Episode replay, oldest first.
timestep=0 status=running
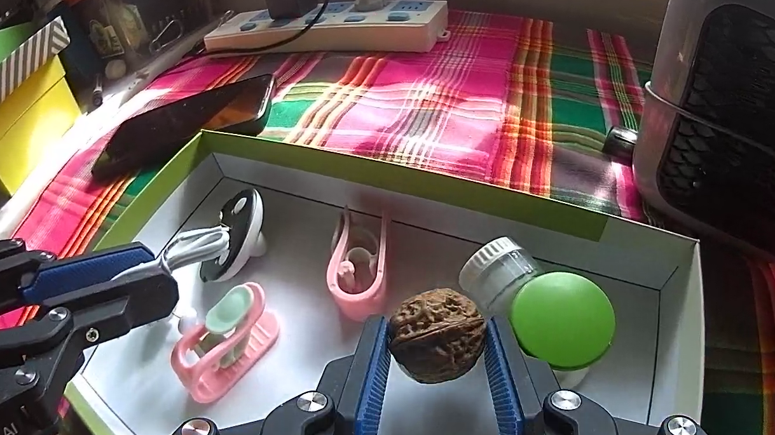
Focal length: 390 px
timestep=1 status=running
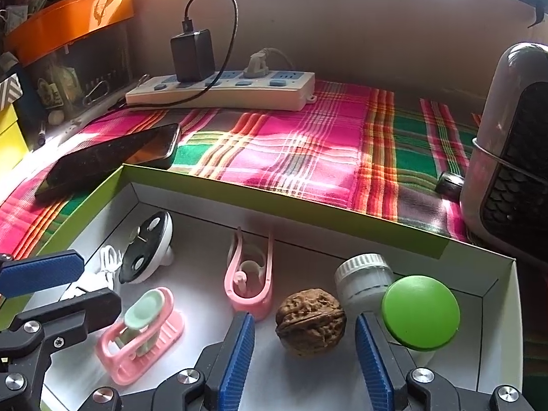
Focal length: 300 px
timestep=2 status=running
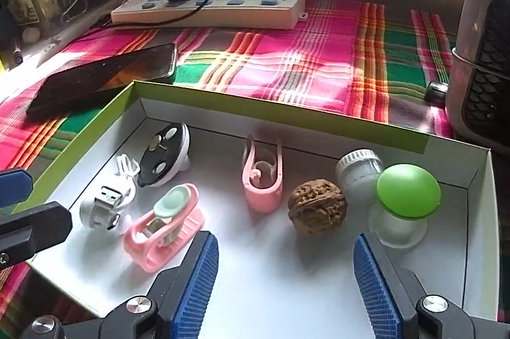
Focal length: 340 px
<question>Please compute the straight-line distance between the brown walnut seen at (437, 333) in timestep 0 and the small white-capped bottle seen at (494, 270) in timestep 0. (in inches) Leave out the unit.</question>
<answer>1.3</answer>
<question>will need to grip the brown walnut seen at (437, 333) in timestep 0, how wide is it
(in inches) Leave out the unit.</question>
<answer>1.1</answer>
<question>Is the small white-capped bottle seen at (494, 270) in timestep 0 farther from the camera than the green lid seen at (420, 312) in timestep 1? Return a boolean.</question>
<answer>true</answer>
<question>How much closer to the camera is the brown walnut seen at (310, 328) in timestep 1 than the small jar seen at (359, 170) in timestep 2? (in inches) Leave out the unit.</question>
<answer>2.2</answer>
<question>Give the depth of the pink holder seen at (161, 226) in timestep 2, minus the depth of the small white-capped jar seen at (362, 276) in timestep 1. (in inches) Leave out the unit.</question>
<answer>1.5</answer>
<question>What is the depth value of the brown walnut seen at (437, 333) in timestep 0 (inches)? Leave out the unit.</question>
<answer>4.2</answer>
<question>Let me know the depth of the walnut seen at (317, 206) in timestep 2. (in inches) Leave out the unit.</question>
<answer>6.3</answer>
